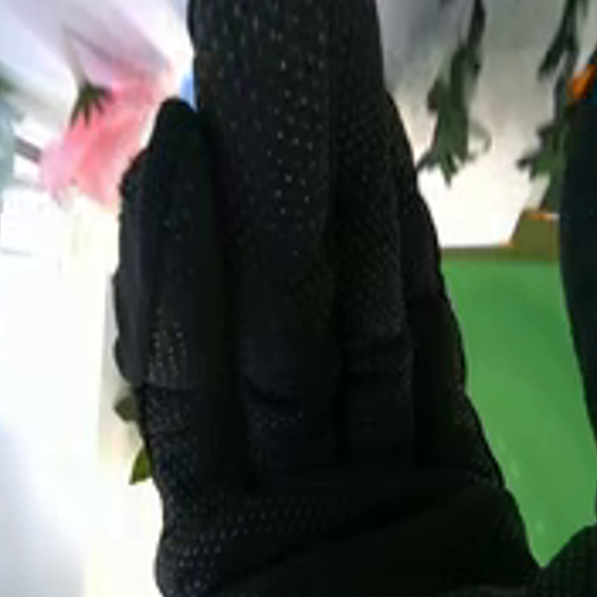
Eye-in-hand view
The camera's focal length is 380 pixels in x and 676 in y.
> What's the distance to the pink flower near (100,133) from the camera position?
around 14.9 centimeters
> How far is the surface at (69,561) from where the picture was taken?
around 287.5 centimeters
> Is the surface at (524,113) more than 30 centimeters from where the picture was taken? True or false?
false
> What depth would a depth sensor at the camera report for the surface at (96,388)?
around 290.5 centimeters
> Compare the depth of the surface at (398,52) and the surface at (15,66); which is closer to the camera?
the surface at (398,52)
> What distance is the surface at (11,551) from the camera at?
around 299.7 centimeters
